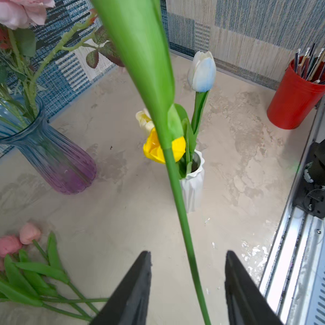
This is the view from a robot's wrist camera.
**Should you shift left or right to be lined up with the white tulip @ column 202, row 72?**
right

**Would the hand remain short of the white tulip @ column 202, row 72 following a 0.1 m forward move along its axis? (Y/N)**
Y

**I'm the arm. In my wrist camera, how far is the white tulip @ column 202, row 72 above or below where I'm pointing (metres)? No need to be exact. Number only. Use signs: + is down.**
-0.08

